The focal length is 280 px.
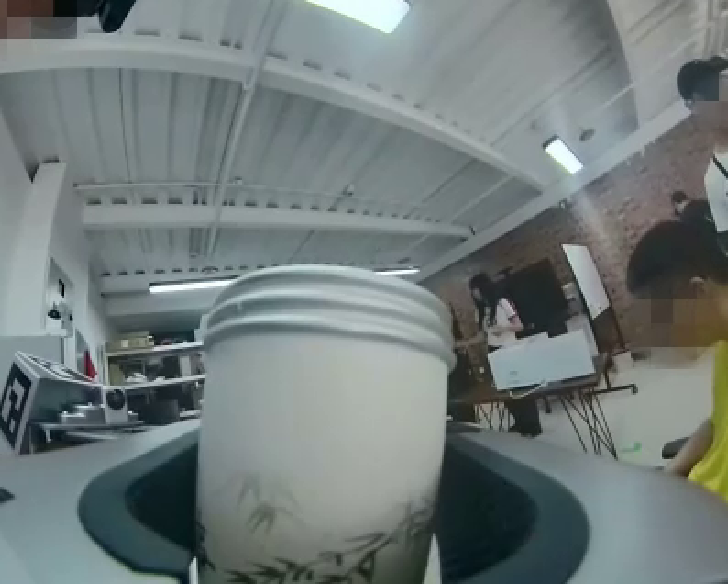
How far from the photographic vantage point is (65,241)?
1327 mm

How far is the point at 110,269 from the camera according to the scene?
2778 mm

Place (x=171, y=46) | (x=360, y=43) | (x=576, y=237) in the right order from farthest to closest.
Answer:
(x=576, y=237)
(x=360, y=43)
(x=171, y=46)

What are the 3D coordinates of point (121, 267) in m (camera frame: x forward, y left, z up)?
(2.857, 3.189, 0.330)

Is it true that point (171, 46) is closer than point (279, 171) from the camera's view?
Yes

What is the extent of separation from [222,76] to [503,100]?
2.441m

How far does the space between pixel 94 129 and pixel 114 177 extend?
50.8cm

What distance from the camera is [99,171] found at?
150.3cm

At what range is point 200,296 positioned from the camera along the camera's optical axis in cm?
395.3

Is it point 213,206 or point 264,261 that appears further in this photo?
point 264,261

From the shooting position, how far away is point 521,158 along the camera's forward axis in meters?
3.277

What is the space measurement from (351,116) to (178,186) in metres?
1.629

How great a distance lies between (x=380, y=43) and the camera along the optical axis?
58.10 inches

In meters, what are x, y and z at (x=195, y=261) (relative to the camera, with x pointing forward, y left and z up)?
(3.402, 2.326, 0.424)

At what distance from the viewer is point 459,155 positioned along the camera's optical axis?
294.3cm

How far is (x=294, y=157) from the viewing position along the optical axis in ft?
7.458

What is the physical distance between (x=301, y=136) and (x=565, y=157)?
2.862 m

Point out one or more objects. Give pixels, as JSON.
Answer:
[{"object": "upright cup", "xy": [325, 412]}]
